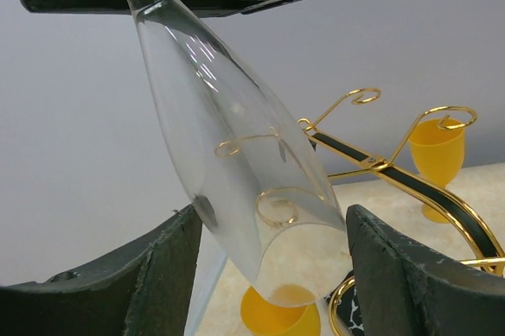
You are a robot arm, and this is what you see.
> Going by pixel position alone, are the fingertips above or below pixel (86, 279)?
above
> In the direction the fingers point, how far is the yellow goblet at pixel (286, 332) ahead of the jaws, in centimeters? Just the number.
1.2
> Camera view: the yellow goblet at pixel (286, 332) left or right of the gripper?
right
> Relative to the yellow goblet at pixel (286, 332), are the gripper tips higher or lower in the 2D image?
higher
